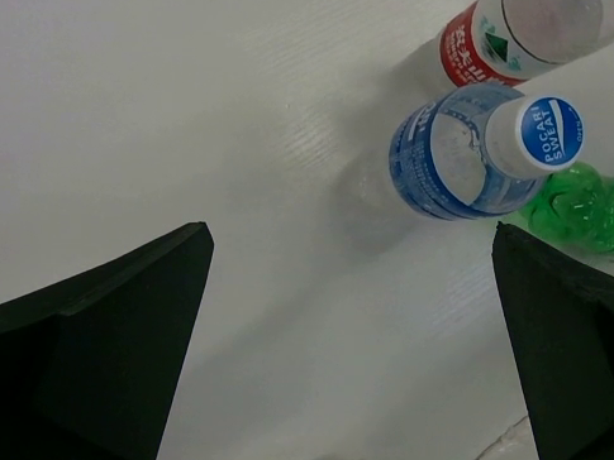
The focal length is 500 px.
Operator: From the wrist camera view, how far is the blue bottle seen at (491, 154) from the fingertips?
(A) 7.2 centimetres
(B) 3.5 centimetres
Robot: A
